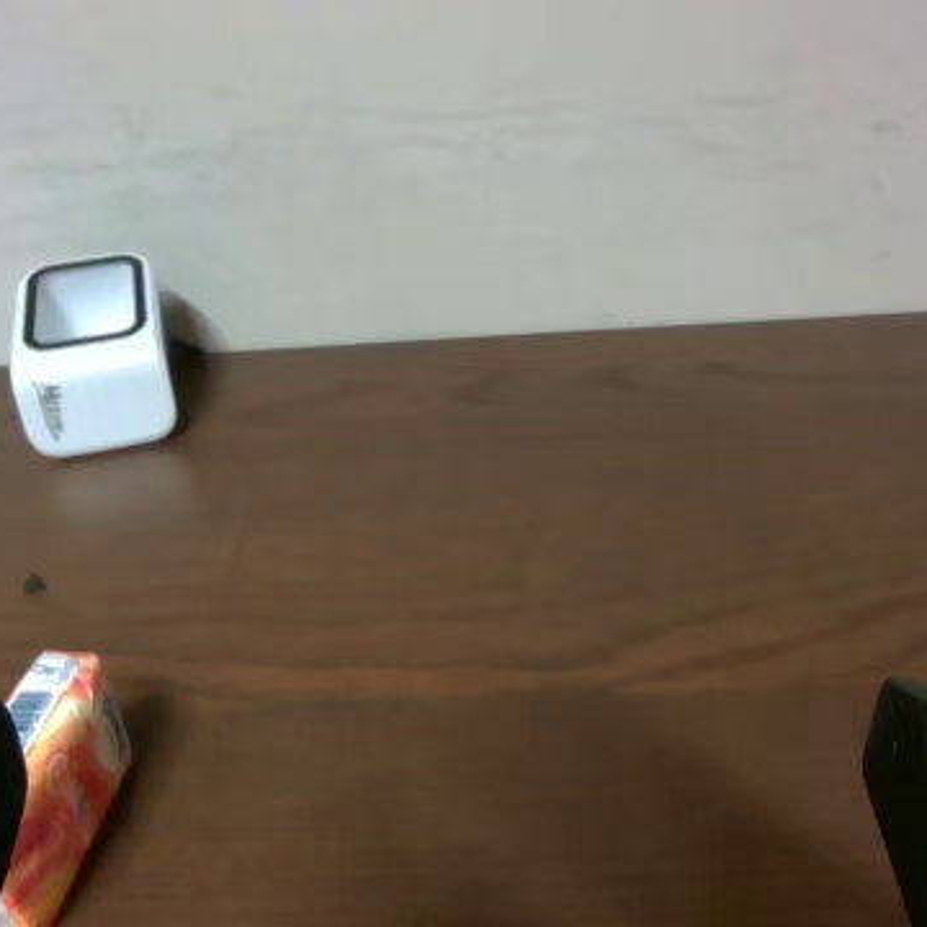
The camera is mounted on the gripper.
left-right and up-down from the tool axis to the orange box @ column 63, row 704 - 0.11 metres to the left, then 0.10 metres down.
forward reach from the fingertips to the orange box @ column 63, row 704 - 0.13 metres.
